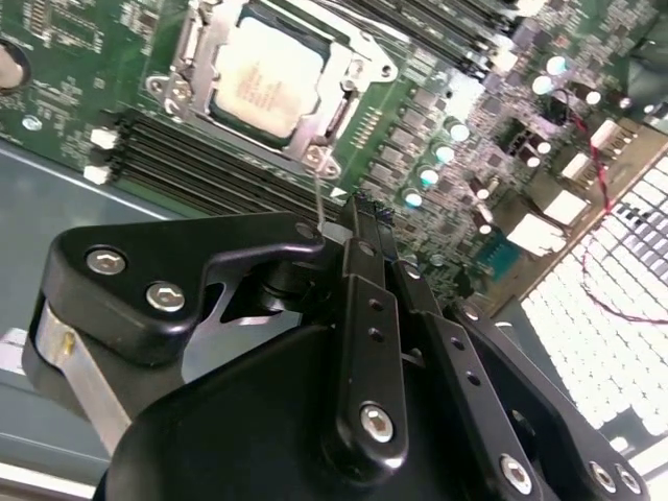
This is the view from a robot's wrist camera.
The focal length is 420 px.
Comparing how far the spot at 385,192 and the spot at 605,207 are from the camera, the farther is the spot at 385,192.
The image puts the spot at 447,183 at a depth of 9 in.
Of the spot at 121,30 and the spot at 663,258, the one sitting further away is the spot at 121,30.
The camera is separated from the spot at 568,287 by 8 in.
